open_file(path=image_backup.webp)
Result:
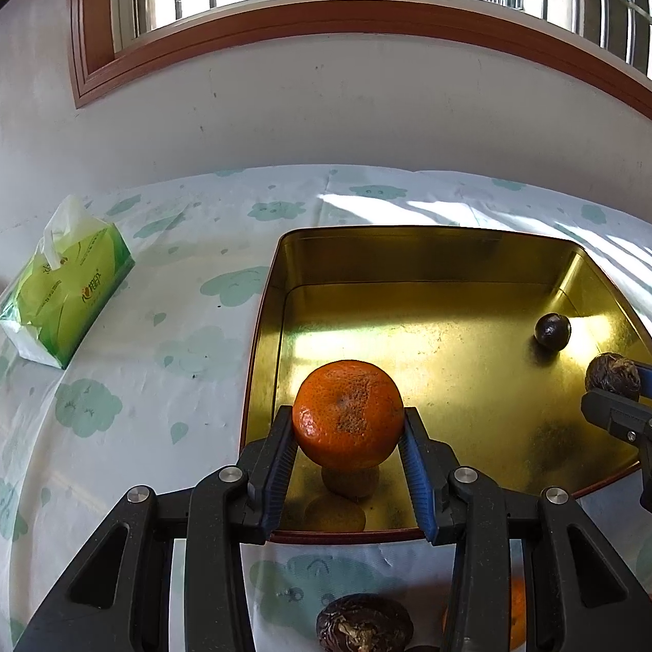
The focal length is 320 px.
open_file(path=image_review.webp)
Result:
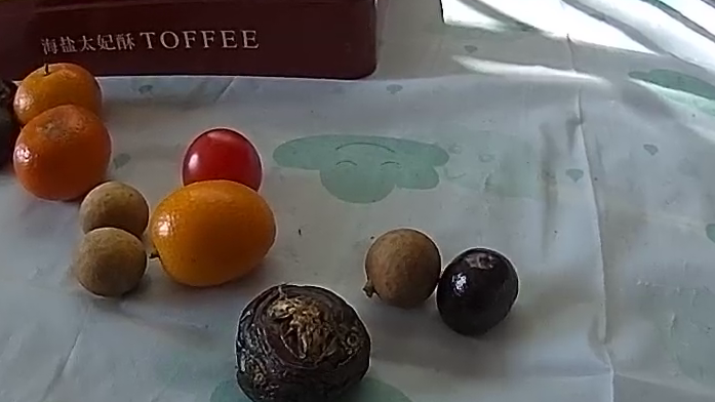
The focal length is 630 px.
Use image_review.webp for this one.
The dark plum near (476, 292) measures 0.024 meters across.
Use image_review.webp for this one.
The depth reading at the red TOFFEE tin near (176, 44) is 0.294 meters.
